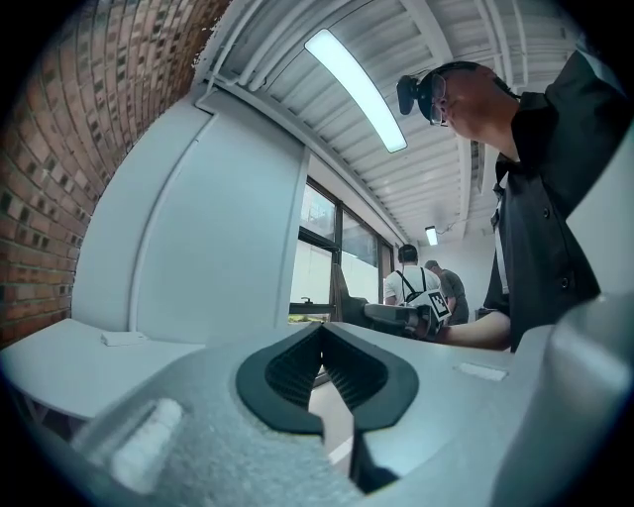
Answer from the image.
What distance is the surface at [366, 277] from the camera at? -> 2.80 meters or so.
Which object has the greater depth, the surface at [390, 233] or the surface at [296, 204]? -> Probably the surface at [390, 233].
Between the surface at [296, 204] and the surface at [251, 155], what's the distance? -> It's about 0.58 meters.
